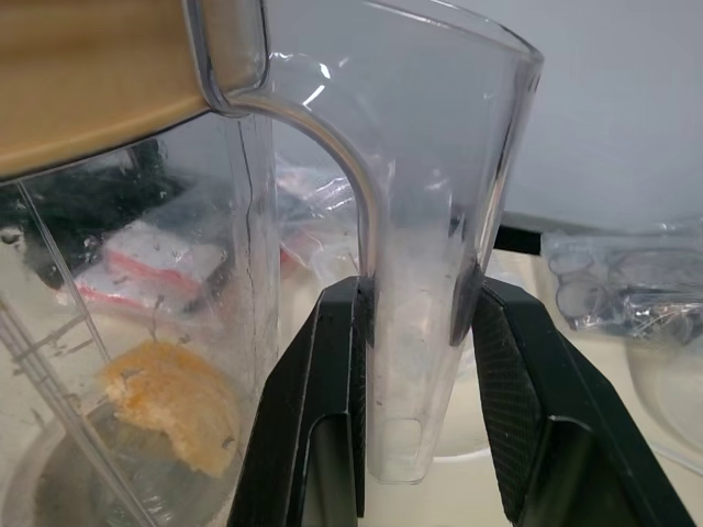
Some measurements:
Question: Checking: how far is the spot at pixel x=360, y=210 from my camera right now? Answer in centimetres.
Answer: Maybe 8.0 centimetres.

Question: distance from camera to the spot at pixel x=532, y=496? Answer in centimetres.
Answer: Estimated at 6.5 centimetres.

Question: Calculate the distance from the spot at pixel x=497, y=310 to the spot at pixel x=293, y=97. Answer in centimetres.
Answer: Roughly 4.9 centimetres.

Question: What distance is the spot at pixel x=353, y=110 from the camera at? Answer in centimetres.
Answer: 7.2 centimetres from the camera.

Question: Estimate depth: the spot at pixel x=520, y=307. Answer in centimetres.
Answer: Maybe 6.9 centimetres.

Question: distance from camera to the spot at pixel x=497, y=310? Answer in centimetres.
Answer: Estimated at 7.5 centimetres.

Question: Kindly provide the distance between the spot at pixel x=99, y=132 and the spot at pixel x=520, y=307. Answer in centimetres.
Answer: About 7.0 centimetres, straight-line.

